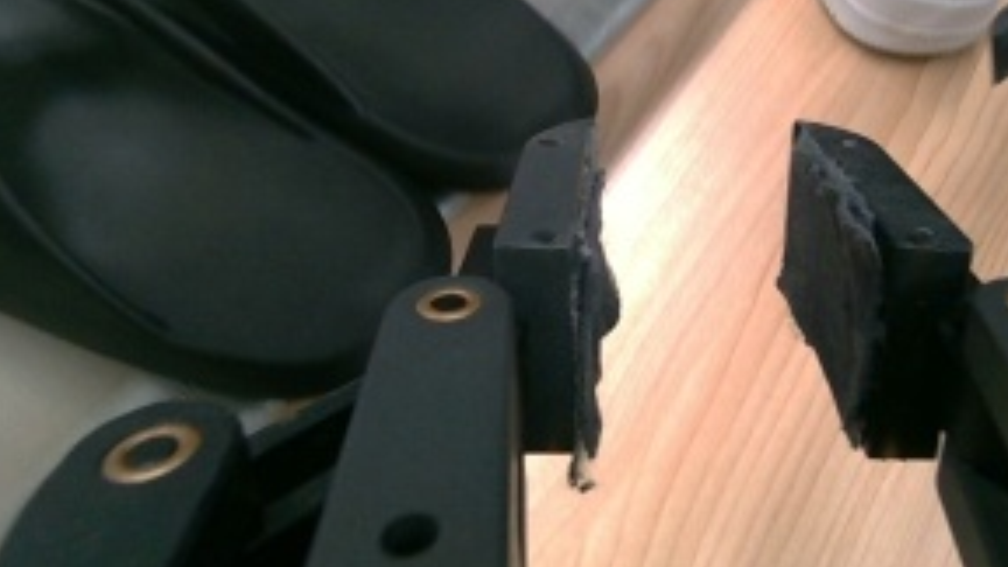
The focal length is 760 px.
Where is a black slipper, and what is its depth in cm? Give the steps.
Pixel: (110, 194)
Endpoints: (72, 337), (205, 55)
Size in the image = sqrt((205 - 72)^2 + (337 - 55)^2) = 312 px
Real size: about 10.2 cm
Depth = focal length * real size / size in the image = 760 * 10.2 / 312 = 24.8 cm
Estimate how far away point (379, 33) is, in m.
0.290
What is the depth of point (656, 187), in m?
0.313
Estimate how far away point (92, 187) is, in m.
0.242
